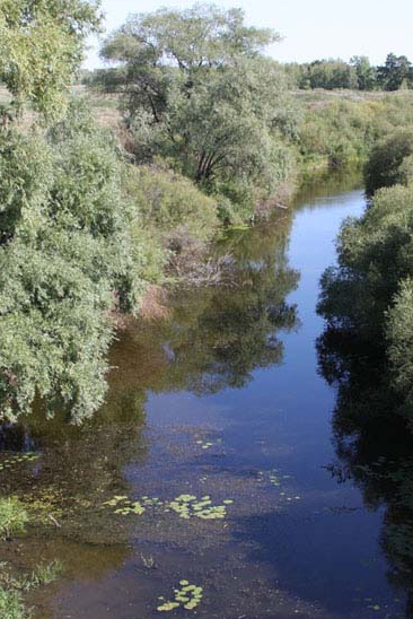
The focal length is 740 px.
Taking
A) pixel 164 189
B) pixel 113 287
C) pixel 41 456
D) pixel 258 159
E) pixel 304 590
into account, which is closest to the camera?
pixel 304 590

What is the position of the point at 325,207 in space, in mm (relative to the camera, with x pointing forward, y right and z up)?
(47758, 7710, 6617)

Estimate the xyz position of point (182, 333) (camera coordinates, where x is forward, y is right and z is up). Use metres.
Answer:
(25.37, -0.82, -0.82)

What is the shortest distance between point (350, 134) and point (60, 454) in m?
63.1

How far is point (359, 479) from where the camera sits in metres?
16.3

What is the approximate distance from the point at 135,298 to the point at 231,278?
11262 millimetres

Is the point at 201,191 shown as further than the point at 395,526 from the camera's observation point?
Yes

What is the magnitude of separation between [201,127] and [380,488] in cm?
2607

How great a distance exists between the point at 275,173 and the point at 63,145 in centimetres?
2149

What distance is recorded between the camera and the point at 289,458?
17.1 meters

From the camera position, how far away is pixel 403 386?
16.1 m

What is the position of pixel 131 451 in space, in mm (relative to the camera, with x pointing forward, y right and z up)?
(17222, -1707, -3225)

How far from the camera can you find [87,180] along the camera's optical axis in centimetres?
1919

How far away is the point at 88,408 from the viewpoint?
17.1m

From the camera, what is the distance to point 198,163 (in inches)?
1584

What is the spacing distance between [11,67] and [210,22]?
31.1 m

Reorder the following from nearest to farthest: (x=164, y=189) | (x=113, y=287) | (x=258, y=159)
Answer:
(x=113, y=287) < (x=164, y=189) < (x=258, y=159)

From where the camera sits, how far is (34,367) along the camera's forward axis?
15.5m

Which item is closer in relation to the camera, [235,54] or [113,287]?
[113,287]

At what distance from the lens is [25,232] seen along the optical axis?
55.9 feet

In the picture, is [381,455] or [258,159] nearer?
[381,455]

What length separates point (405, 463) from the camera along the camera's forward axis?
16861 mm

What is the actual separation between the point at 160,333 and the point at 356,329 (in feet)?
21.4
